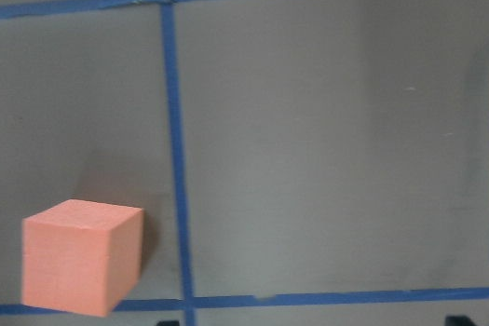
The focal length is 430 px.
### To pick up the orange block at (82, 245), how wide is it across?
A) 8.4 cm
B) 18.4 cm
A) 8.4 cm

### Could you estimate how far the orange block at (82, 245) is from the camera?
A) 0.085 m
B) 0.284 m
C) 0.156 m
B) 0.284 m

